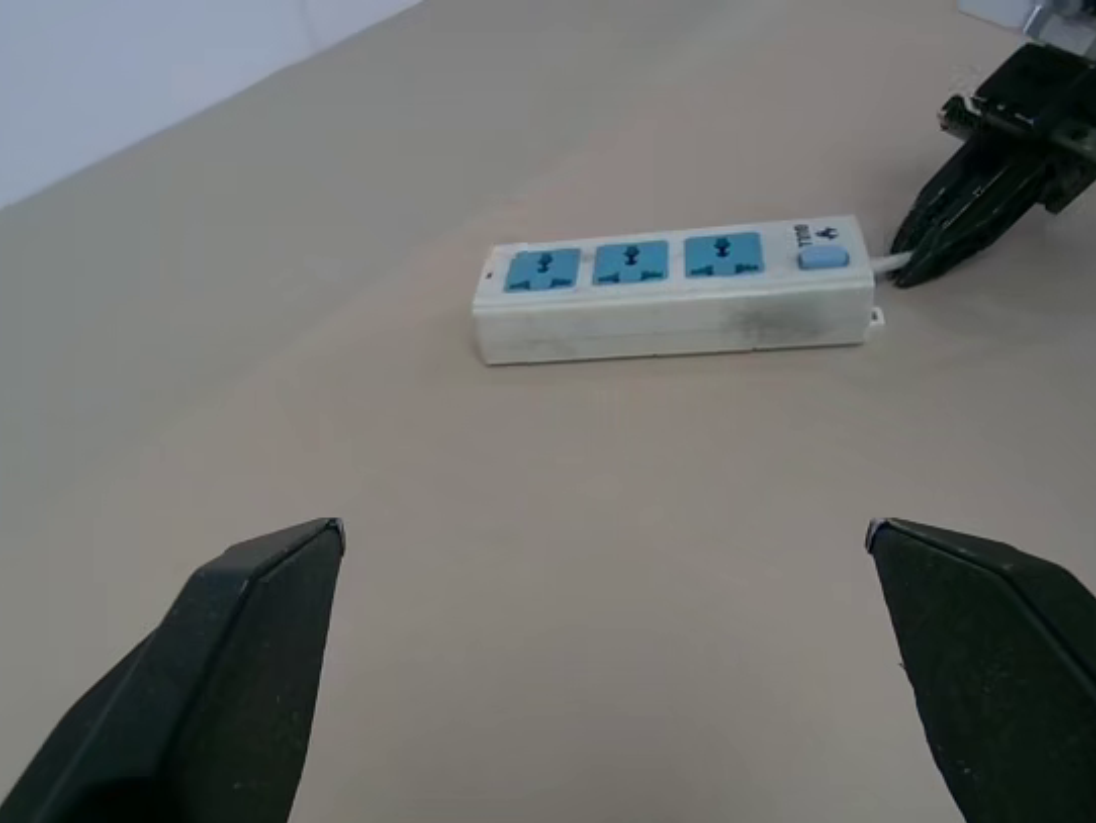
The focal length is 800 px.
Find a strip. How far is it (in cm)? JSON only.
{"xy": [678, 298], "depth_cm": 34.1}
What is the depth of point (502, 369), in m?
0.382
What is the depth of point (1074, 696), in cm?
6.5
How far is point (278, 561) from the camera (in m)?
0.081
